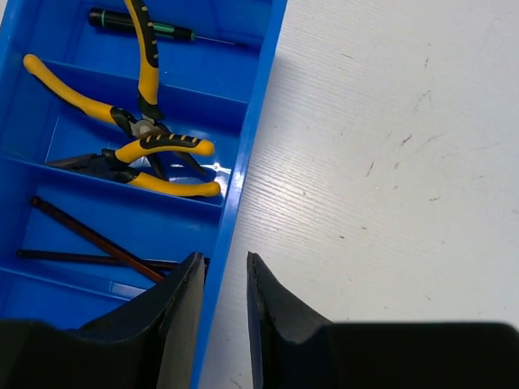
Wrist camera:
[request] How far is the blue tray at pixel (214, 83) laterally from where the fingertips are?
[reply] left by 1.9 cm
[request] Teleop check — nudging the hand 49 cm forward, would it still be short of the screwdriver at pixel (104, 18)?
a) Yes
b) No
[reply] b)
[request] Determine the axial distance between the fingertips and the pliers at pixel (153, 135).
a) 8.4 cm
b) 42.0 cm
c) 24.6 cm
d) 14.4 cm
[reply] d)
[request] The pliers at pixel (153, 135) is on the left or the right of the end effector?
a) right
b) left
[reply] b)
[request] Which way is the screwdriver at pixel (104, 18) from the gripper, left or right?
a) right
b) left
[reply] b)
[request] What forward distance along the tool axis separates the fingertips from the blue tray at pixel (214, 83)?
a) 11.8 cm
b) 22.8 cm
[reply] b)
